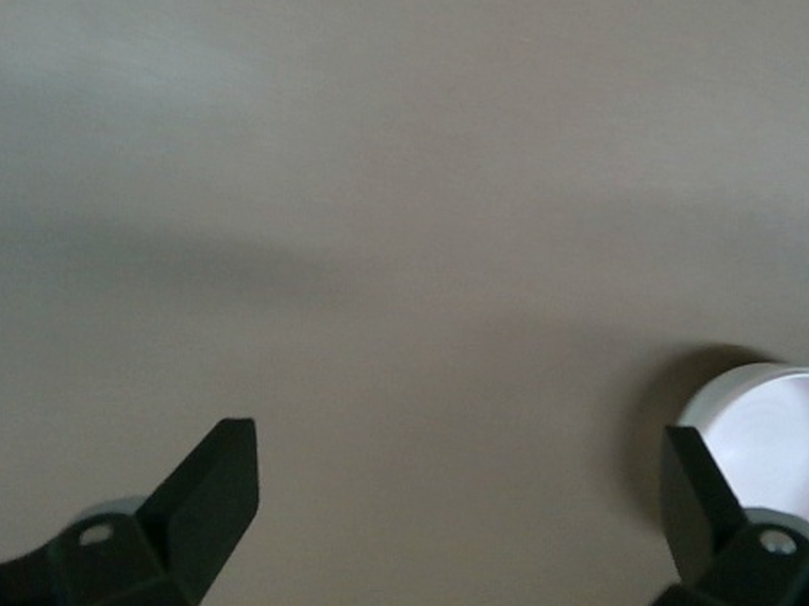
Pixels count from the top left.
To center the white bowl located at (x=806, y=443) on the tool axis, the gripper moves 17.2 cm to the right and 8.3 cm down.
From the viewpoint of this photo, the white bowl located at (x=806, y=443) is 36.4 cm away.
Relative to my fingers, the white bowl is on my right.
